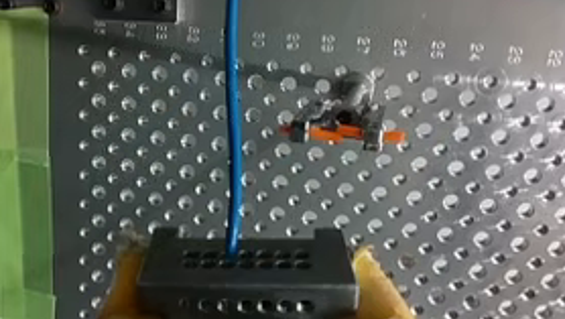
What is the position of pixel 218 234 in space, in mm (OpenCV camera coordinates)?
(-41, 48, 389)

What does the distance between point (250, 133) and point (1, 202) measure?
0.183 meters

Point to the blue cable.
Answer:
(234, 102)

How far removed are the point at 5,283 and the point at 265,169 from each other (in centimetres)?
20.8

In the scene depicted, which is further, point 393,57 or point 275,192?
point 275,192

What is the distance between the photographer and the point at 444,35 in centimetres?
34.7

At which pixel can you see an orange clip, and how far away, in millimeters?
[342,129], 207 millimeters

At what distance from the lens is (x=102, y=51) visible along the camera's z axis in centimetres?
37.7

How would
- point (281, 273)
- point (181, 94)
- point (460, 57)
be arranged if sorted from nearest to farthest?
point (281, 273), point (460, 57), point (181, 94)

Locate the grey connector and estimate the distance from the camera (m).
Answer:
[246,273], 0.125 m

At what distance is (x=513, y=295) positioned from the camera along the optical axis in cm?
37.0

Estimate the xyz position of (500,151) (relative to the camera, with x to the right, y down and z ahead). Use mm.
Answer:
(122, -4, 355)

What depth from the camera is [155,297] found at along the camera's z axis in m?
0.123

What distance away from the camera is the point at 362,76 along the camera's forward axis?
357mm

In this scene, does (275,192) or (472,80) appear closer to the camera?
(472,80)

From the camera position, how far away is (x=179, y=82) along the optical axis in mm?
373

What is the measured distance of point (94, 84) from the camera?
15.02 inches

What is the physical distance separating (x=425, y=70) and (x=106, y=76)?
0.192 meters

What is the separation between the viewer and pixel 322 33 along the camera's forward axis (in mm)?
356

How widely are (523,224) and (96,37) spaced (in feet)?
0.907
